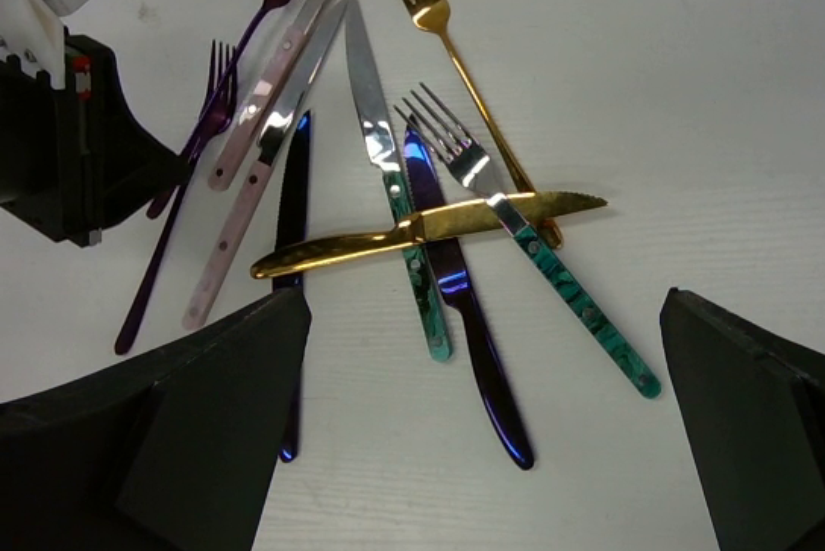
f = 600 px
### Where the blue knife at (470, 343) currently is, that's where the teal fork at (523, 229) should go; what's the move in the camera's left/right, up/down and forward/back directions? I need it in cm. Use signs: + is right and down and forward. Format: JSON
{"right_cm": -3.0, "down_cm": 6.5, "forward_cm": 0.6}

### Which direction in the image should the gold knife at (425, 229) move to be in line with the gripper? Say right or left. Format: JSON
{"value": "right"}

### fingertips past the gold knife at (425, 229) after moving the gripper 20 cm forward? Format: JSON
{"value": true}

